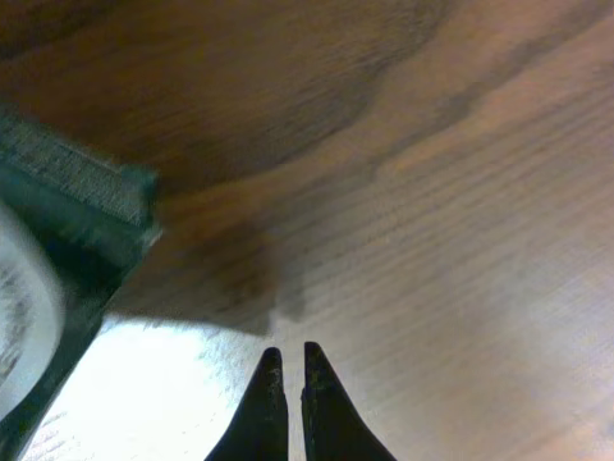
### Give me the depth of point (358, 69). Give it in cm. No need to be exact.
That's 9 cm.

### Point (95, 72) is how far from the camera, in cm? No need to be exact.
That's 7 cm.

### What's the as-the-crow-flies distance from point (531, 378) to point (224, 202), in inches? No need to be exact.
The distance is about 6 in.

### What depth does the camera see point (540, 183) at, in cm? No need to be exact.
Roughly 12 cm.

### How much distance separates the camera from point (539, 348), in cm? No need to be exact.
Around 16 cm.

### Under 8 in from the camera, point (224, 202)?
yes

